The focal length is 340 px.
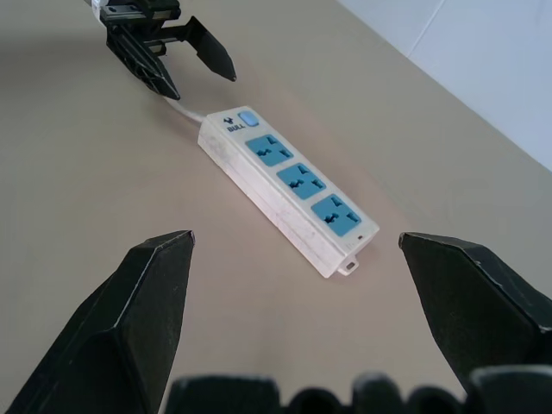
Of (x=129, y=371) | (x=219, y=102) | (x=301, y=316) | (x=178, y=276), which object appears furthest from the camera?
(x=219, y=102)

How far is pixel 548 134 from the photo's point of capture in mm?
504

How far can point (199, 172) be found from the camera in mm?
301

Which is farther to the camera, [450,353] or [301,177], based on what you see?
[301,177]

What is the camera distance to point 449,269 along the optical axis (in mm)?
79

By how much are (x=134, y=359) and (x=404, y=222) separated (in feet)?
1.112

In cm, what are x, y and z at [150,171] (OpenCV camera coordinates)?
(-10.0, -2.9, 28.2)

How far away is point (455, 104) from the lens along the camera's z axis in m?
0.619

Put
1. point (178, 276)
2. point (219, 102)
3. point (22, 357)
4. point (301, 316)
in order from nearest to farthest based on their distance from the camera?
point (178, 276)
point (22, 357)
point (301, 316)
point (219, 102)

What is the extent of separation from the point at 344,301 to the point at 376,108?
344 millimetres

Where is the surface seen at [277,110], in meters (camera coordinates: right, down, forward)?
(0.007, -0.114, 0.408)

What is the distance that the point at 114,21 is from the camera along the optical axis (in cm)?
28.4

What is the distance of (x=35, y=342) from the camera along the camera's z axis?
0.589ft

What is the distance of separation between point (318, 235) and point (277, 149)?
88mm

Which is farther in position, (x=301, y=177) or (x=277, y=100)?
(x=277, y=100)

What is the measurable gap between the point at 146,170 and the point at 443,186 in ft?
1.180

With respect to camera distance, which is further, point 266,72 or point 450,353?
point 266,72

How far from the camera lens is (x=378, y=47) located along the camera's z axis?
0.679 metres

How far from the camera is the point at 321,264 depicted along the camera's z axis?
0.898 feet

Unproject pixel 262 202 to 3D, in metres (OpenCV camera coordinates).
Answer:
(-0.007, -0.003, 0.285)

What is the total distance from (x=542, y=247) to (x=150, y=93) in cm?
50.4

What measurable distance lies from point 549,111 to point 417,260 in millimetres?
568

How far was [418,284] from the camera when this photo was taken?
94mm
